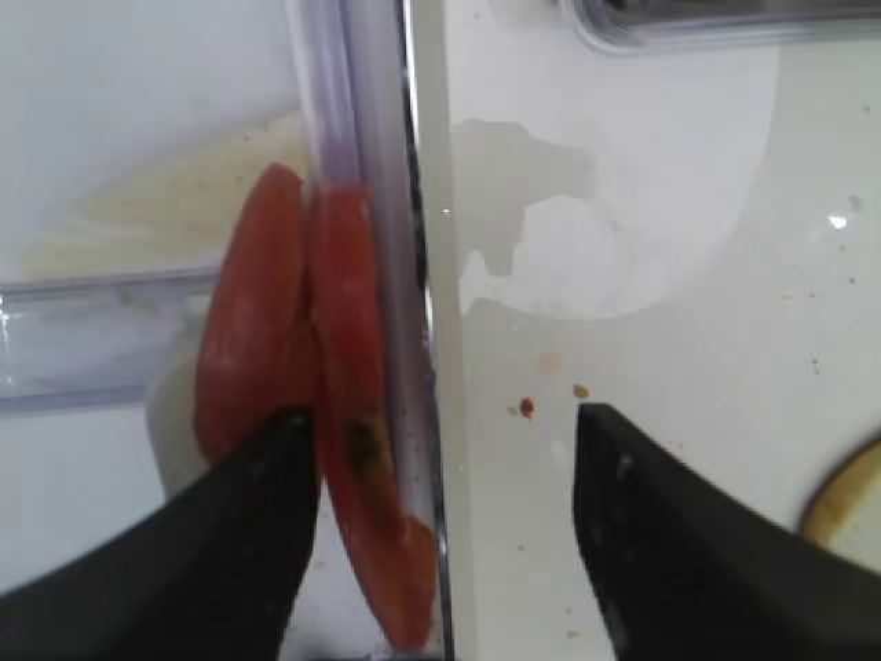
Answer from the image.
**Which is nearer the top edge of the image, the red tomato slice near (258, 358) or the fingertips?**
the red tomato slice near (258, 358)

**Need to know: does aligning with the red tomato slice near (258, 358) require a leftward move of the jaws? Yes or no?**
yes

